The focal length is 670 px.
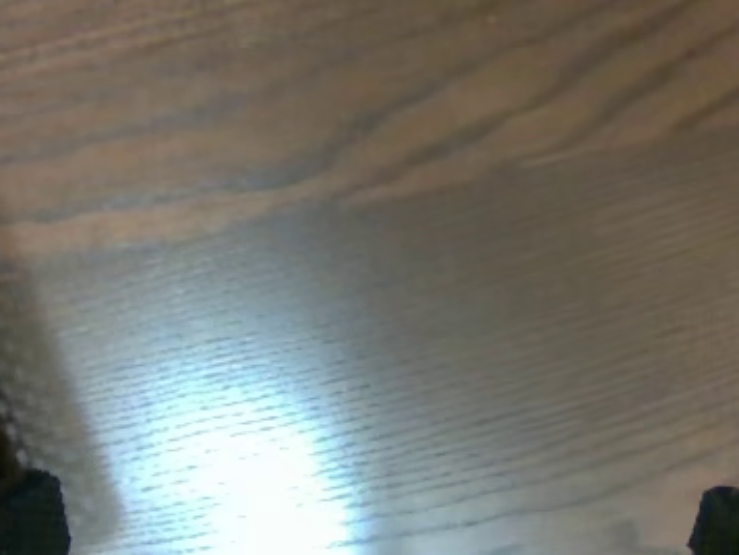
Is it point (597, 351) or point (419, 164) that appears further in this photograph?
point (597, 351)

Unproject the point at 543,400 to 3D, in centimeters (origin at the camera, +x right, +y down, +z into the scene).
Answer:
(8.0, 5.7, 30.9)

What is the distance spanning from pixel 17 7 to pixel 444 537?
29.6cm

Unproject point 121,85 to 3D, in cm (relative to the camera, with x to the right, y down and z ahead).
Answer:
(-9.9, -7.7, 27.0)

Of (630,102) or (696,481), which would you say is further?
(696,481)

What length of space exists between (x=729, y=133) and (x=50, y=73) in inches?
11.06

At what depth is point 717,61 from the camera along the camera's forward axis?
0.905 feet

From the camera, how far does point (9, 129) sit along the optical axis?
27.2 centimetres

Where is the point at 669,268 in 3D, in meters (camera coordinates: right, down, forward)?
(0.133, -0.004, 0.296)

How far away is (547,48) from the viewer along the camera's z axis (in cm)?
27.2

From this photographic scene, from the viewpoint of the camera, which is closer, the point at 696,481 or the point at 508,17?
the point at 508,17

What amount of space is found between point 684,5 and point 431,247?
0.141 metres

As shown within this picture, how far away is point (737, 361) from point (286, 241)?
0.702 ft

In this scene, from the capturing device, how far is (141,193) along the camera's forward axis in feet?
0.919

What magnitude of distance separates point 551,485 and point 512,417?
42mm

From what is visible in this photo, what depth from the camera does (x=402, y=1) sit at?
0.266 m

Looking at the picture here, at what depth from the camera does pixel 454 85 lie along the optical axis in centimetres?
27.5

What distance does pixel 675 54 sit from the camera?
10.81 inches

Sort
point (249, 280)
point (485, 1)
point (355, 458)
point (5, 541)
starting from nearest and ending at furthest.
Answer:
point (5, 541) < point (485, 1) < point (249, 280) < point (355, 458)

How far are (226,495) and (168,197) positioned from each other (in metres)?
0.141

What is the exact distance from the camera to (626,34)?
27.2 cm

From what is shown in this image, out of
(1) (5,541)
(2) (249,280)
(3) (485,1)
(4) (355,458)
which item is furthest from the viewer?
(4) (355,458)

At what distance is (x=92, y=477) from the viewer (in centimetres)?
31.0
